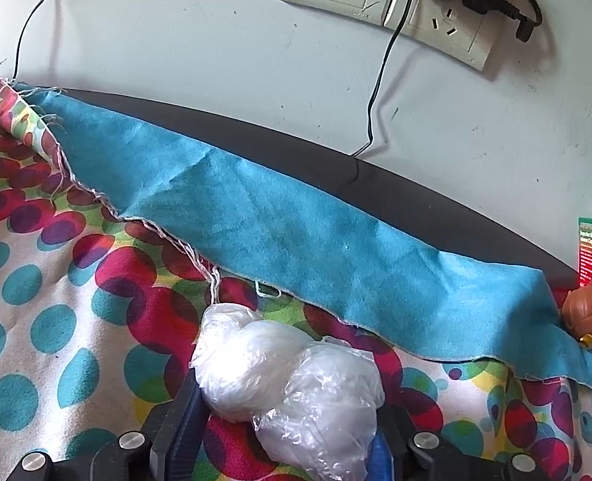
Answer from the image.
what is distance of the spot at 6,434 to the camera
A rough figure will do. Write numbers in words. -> seven centimetres
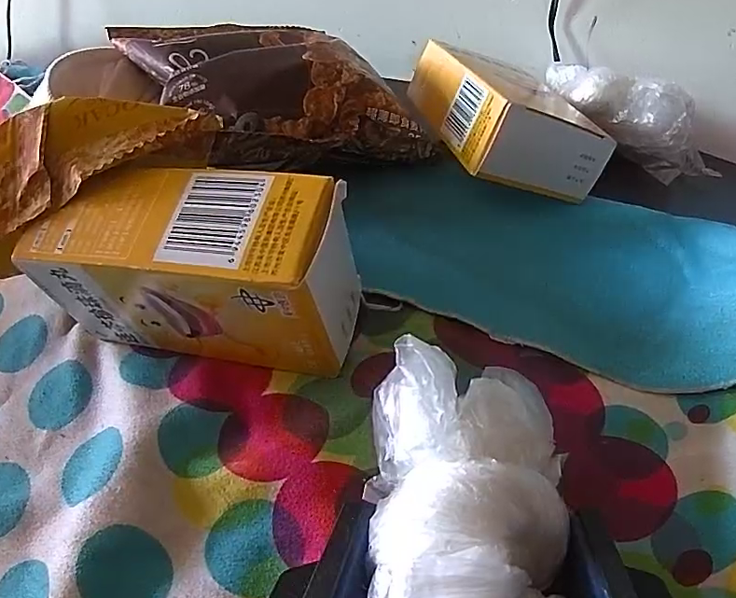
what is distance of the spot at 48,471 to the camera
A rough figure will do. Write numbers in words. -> twenty-five centimetres
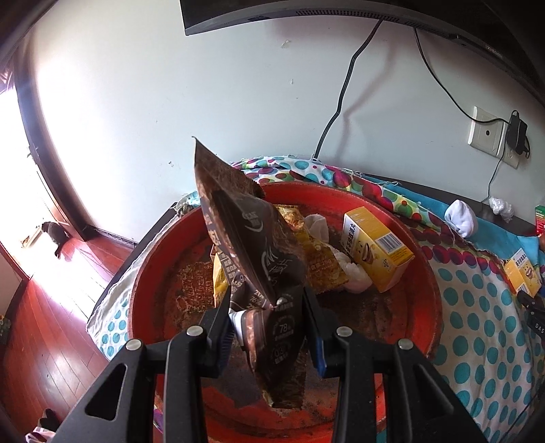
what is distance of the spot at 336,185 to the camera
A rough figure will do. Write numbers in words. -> thirty-two centimetres
